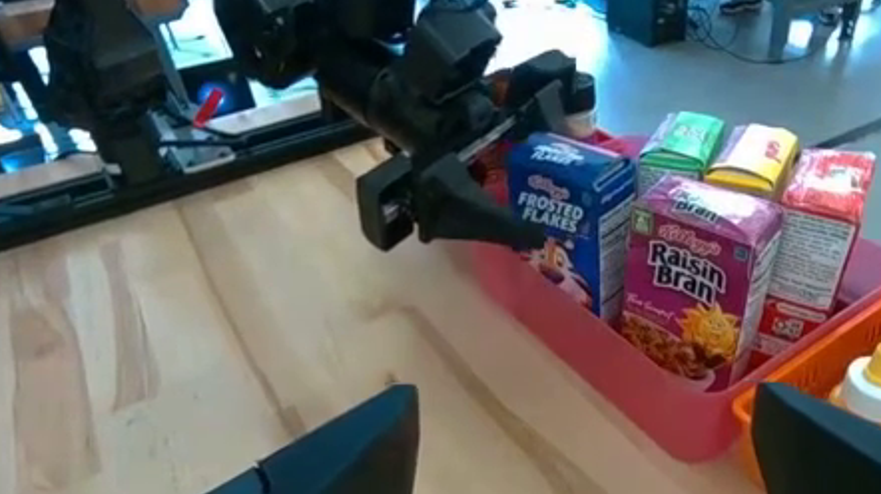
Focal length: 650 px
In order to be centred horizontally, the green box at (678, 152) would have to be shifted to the left.
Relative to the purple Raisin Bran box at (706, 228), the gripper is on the left.
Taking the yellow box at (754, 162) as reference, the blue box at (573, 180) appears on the left side in the photo.
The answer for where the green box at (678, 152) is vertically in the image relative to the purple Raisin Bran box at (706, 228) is up.
